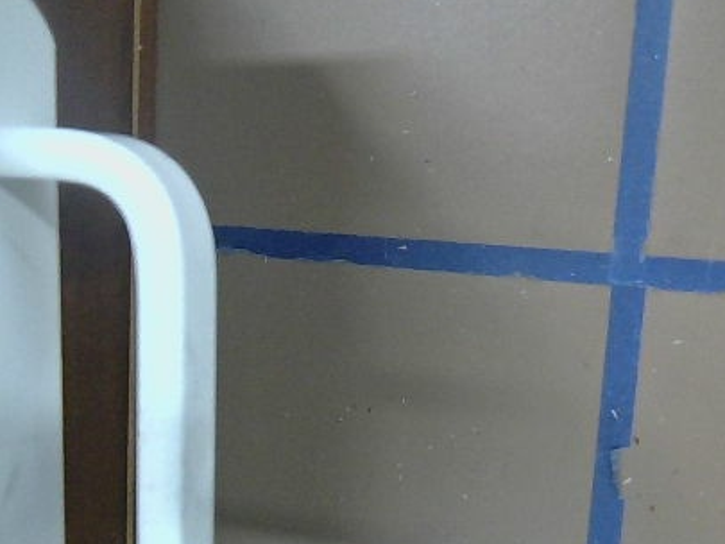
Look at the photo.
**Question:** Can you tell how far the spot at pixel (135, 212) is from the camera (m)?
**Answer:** 0.133 m

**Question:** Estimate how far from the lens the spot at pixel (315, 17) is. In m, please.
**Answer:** 0.269 m

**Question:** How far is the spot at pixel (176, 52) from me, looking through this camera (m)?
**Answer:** 0.284 m

